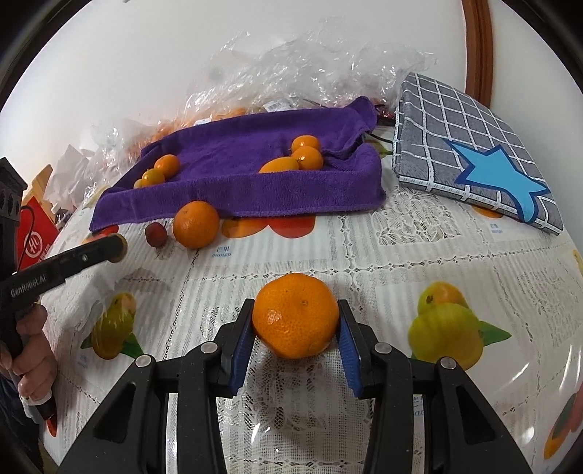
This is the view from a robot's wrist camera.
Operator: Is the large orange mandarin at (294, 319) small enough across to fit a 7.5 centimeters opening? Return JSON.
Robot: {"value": true}
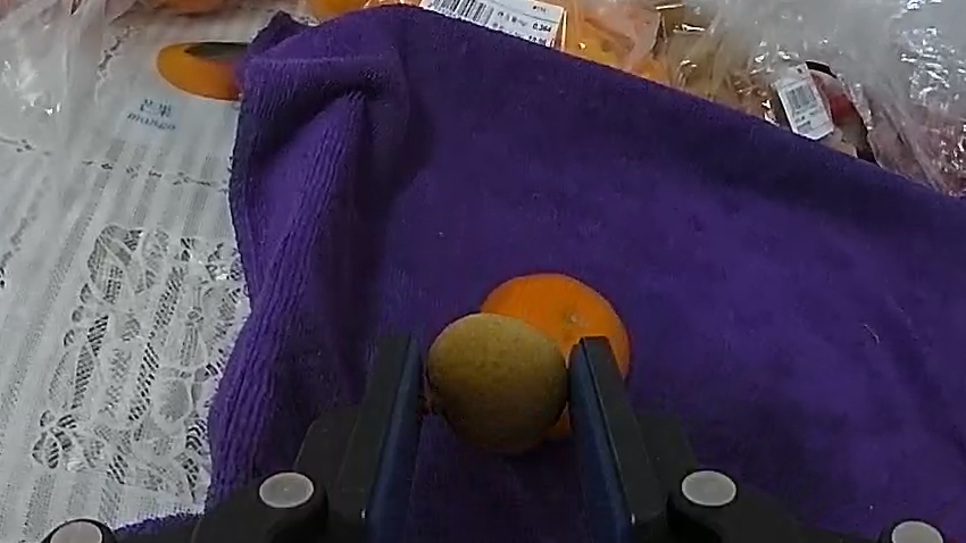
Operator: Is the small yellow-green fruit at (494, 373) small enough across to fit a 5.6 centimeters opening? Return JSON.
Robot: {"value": true}
